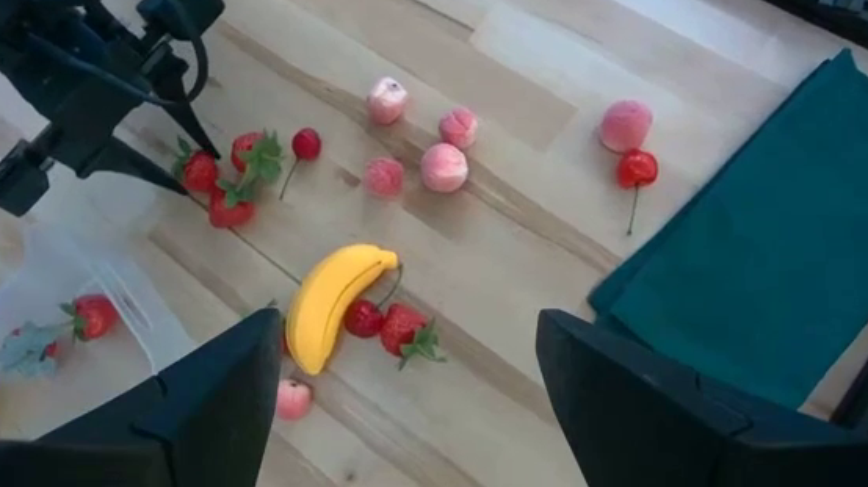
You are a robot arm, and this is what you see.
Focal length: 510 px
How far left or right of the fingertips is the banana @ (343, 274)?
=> Left by 33 mm
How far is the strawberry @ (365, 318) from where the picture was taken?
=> Approximately 333 mm
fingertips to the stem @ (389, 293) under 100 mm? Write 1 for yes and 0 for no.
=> 0
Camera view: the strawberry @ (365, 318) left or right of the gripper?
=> Left
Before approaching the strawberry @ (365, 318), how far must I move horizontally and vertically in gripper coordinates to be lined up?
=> Left by 18 mm, down by 106 mm
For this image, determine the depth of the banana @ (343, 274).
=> Approximately 331 mm
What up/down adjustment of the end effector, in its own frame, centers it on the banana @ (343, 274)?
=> Down by 79 mm
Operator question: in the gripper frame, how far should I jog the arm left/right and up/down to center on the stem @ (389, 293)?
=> Left by 3 mm, down by 101 mm
